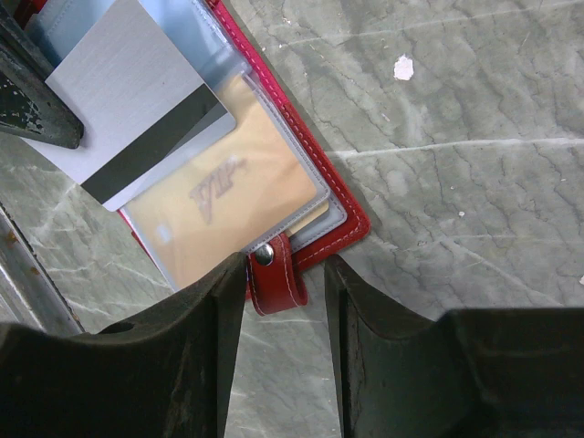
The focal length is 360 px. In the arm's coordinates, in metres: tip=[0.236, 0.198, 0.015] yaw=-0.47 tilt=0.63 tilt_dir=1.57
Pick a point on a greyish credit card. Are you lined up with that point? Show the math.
Greyish credit card: pixel (149, 113)
Where the gripper would land if lowered straight down: (291, 256)
Offset right in the picture ≈ -0.054 m
Offset up in the picture ≈ 0.057 m
Picture right, in the arm's axes = (cos(yaw), sin(yaw)) = (cos(-0.47), sin(-0.47)) = (0.892, -0.453)
Picture up, in the arm's axes = (-sin(yaw), cos(yaw)) = (0.453, 0.892)
Move = offset right * picture right + offset up * picture up = -0.054 * (0.892, -0.453) + 0.057 * (0.453, 0.892) = (-0.022, 0.075) m
Target = tip + move = (0.236, 0.198) + (-0.022, 0.075) = (0.214, 0.273) m
Length of the move = sqrt((-0.022)^2 + 0.075^2) = 0.078 m
Lined up (within 0.02 m)? 0.078 >= 0.02, so no
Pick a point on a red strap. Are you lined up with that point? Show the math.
Red strap: pixel (276, 286)
Where the gripper would land if lowered straight down: (291, 256)
Offset right in the picture ≈ -0.002 m
Offset up in the picture ≈ -0.009 m
Picture right, in the arm's axes = (cos(yaw), sin(yaw)) = (cos(-0.47), sin(-0.47)) = (0.892, -0.453)
Picture up, in the arm's axes = (-sin(yaw), cos(yaw)) = (0.453, 0.892)
Move = offset right * picture right + offset up * picture up = -0.002 * (0.892, -0.453) + (-0.009) * (0.453, 0.892) = (-0.006, -0.007) m
Target = tip + move = (0.236, 0.198) + (-0.006, -0.007) = (0.230, 0.191) m
Length of the move = sqrt((-0.006)^2 + (-0.007)^2) = 0.009 m
Lined up (within 0.02 m)? 0.009 < 0.02, so yes
